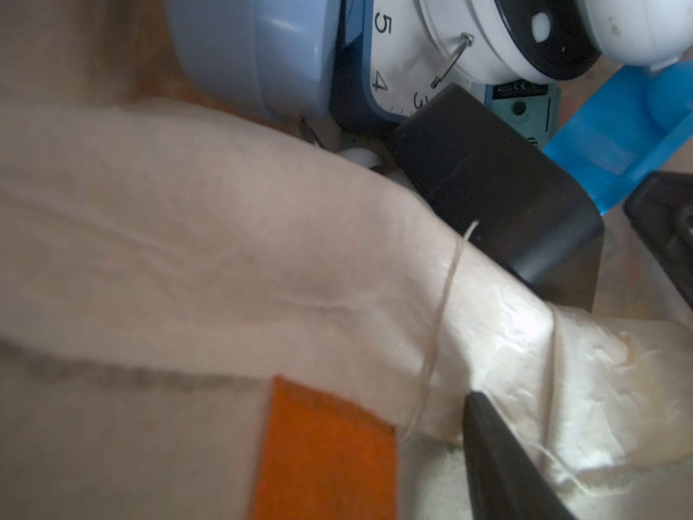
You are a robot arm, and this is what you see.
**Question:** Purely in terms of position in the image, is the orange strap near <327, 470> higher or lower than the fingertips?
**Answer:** lower

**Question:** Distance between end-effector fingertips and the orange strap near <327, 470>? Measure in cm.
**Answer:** 3.1

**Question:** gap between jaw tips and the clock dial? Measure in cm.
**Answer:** 16.7

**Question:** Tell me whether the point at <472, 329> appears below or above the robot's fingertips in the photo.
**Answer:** above

